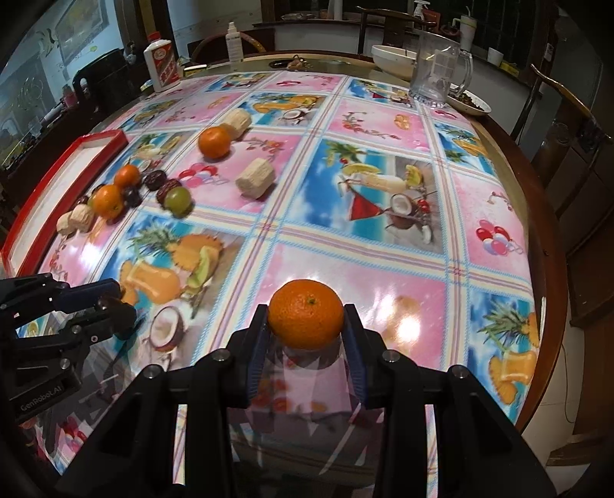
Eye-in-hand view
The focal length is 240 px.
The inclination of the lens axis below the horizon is 58 deg.
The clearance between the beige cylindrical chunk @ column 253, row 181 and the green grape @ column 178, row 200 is 42 millimetres.
